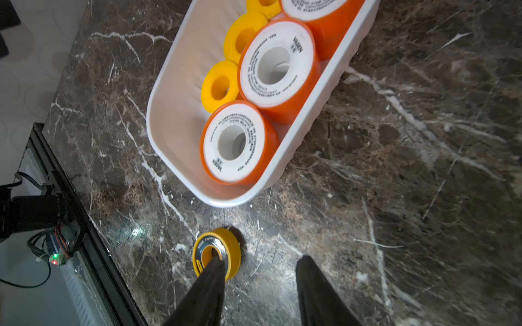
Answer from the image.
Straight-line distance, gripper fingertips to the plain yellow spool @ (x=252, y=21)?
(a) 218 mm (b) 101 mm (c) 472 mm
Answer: (a)
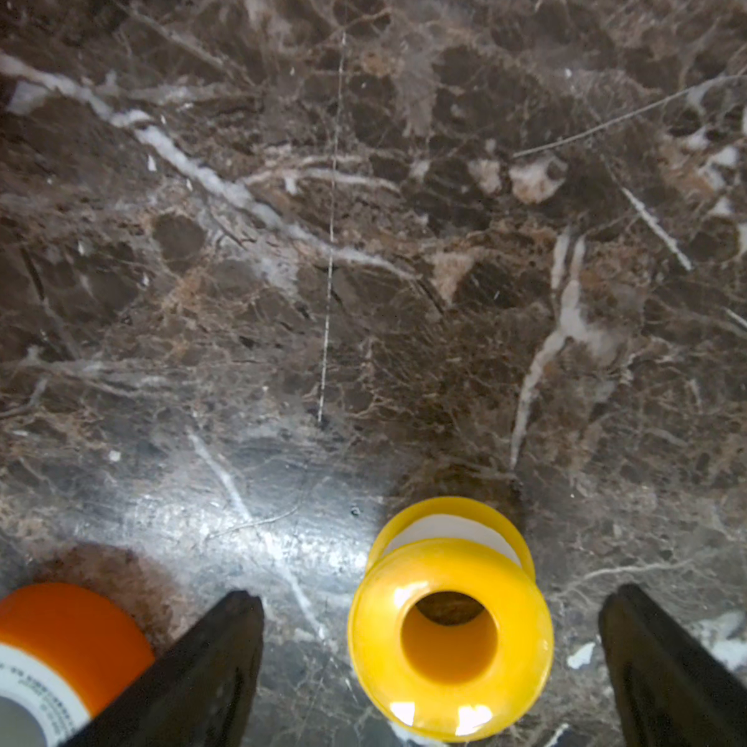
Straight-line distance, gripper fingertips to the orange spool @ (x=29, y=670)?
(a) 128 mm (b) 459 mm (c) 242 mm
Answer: (a)
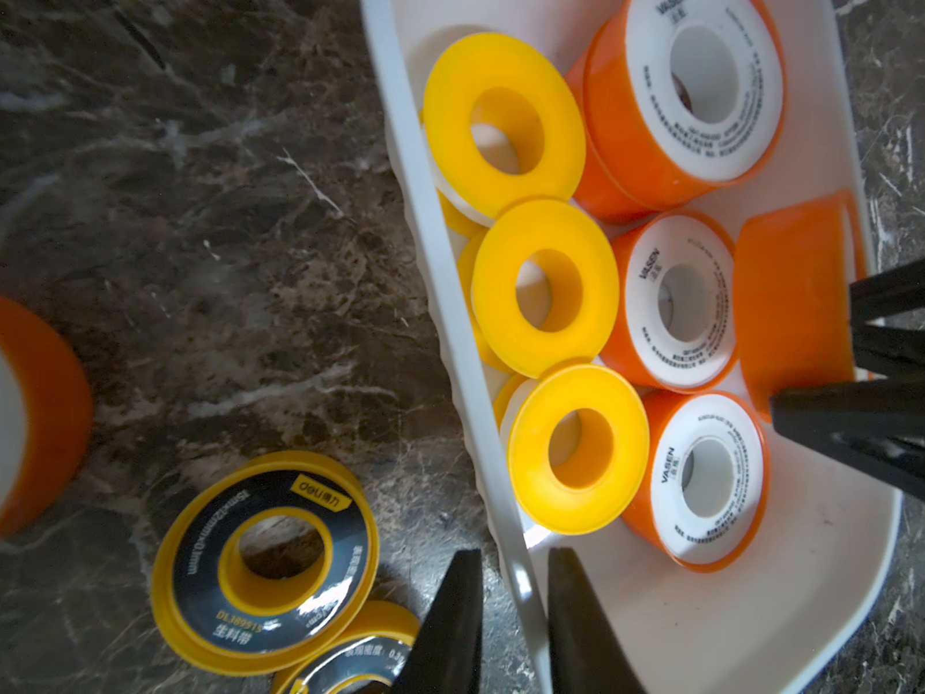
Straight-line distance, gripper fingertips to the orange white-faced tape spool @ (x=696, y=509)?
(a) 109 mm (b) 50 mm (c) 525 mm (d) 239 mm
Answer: (a)
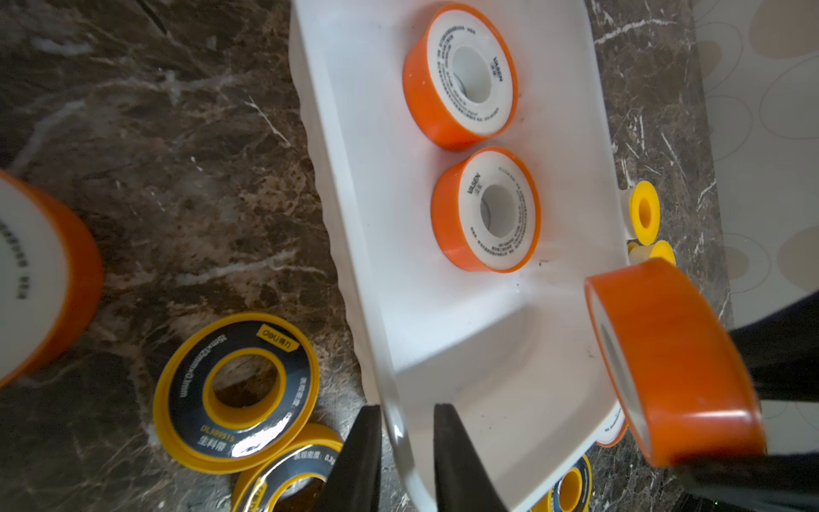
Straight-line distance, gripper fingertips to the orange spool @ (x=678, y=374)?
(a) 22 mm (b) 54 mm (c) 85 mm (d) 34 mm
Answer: (c)
